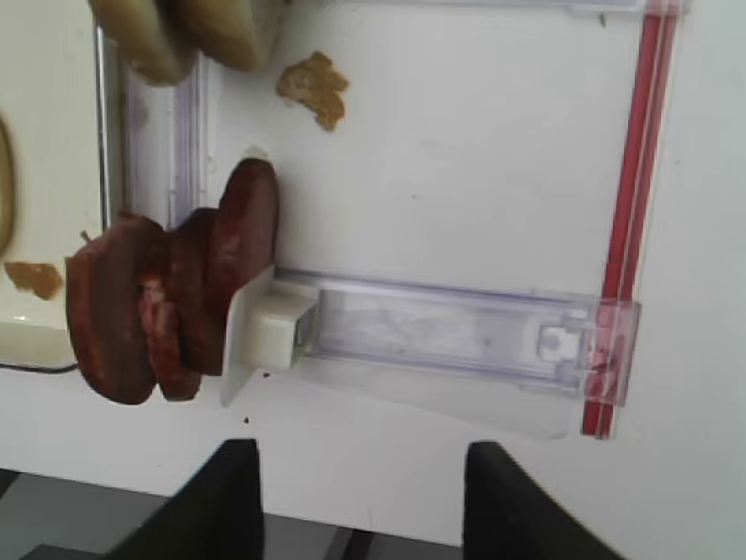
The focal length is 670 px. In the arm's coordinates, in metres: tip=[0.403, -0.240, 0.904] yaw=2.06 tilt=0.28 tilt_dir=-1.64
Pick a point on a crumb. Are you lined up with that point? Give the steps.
Crumb: pixel (311, 85)
Spot straight below the gripper: (450, 314)
Error right in the image: about -0.053 m
Error up in the image: about 0.081 m
Image right, in the arm's axes = (cos(yaw), sin(yaw)) = (cos(2.06), sin(2.06)) = (-0.470, 0.883)
Image up, in the arm's axes = (-sin(yaw), cos(yaw)) = (-0.883, -0.470)
Move = error right * image right + error up * image up = -0.053 * (-0.470, 0.883) + 0.081 * (-0.883, -0.470) = (-0.047, -0.085) m
New position = tip + move = (0.403, -0.240) + (-0.047, -0.085) = (0.356, -0.325) m
Distance to move = sqrt((-0.047)^2 + (-0.085)^2) = 0.097 m
Lined up (within 0.02 m)? 0.097 >= 0.02, so no
